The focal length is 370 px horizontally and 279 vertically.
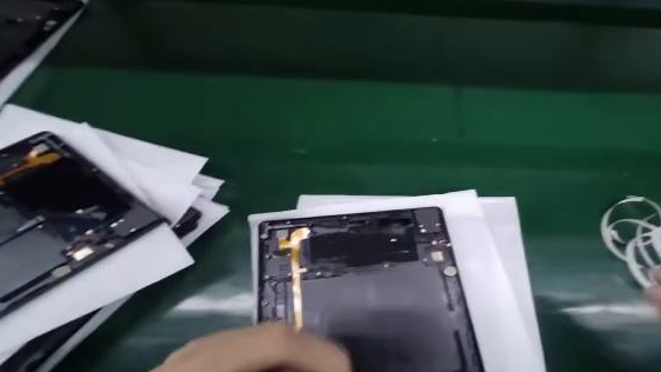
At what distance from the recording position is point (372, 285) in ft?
0.93

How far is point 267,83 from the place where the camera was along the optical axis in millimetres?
507

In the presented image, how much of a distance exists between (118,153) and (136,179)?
3.8 centimetres

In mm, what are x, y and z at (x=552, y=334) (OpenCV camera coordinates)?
(215, 194, 309)

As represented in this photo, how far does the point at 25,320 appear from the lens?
0.29m

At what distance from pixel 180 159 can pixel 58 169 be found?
90 mm

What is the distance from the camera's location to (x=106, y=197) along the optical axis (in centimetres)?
33.4

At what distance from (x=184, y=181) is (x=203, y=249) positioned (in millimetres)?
86

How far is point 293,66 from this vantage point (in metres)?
1.01

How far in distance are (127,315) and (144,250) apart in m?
0.09

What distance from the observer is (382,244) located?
301 mm

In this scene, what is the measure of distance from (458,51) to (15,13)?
80.9 cm

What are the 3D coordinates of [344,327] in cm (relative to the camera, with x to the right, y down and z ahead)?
(1.3, 14.0, 27.0)

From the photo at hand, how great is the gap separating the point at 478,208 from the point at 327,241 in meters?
0.14

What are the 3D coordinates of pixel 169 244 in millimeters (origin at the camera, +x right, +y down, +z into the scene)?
(-112, 60, 303)

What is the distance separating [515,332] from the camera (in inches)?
9.61

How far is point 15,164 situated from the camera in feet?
1.19

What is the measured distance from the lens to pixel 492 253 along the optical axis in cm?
27.8
